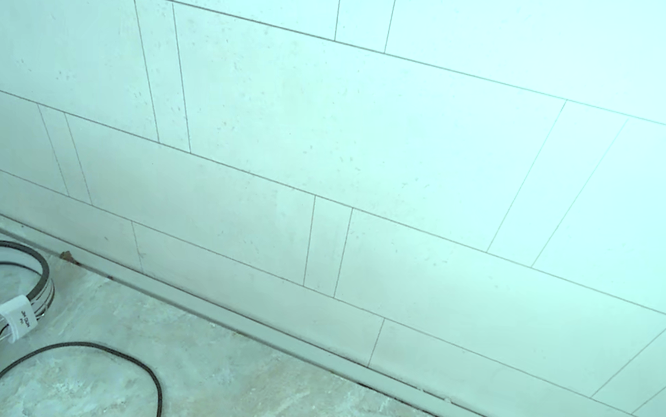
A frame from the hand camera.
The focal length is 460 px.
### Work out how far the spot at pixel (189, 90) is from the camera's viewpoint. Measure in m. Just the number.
0.437

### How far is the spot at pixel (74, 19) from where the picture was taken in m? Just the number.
0.435

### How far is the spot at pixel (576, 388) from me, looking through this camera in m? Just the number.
0.476

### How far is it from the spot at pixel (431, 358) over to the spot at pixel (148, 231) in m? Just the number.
0.377

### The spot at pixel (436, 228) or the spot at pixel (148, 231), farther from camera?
spot at pixel (148, 231)

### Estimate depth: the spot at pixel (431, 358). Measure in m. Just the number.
0.524

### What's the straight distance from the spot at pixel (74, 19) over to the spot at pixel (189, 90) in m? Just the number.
0.121

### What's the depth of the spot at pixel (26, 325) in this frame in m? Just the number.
0.481

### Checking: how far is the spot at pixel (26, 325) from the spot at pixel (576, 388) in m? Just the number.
0.599

